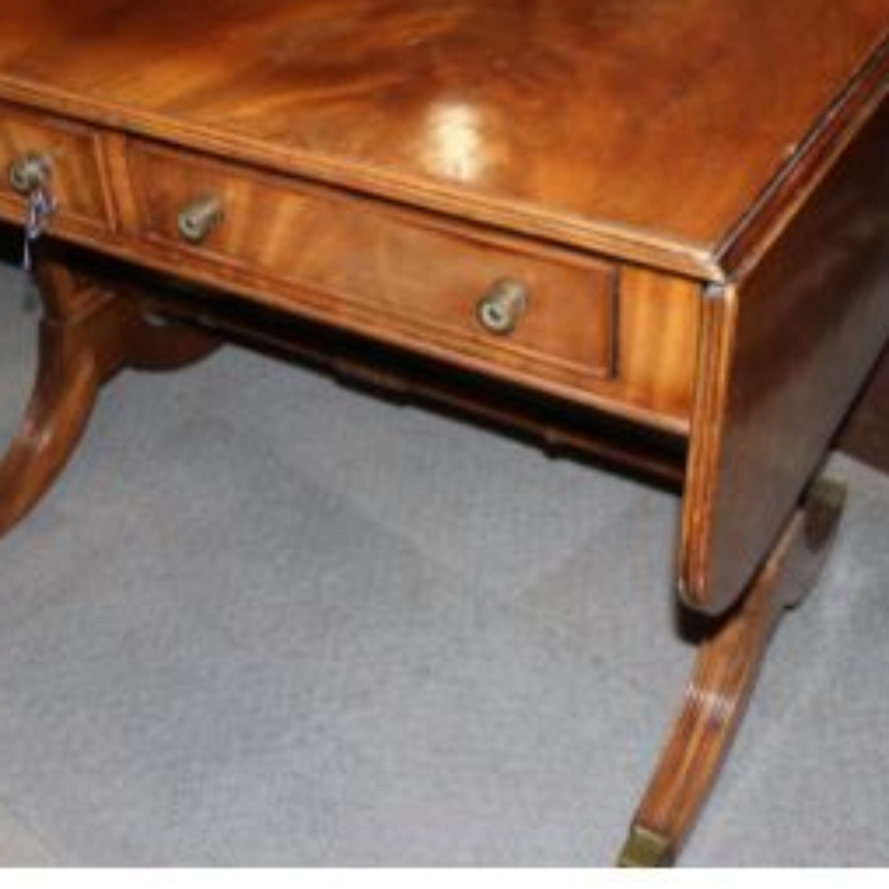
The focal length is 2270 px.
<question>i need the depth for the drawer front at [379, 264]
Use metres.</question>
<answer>1.671 m.</answer>
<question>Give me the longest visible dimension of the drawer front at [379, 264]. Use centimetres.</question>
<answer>37.1 cm.</answer>
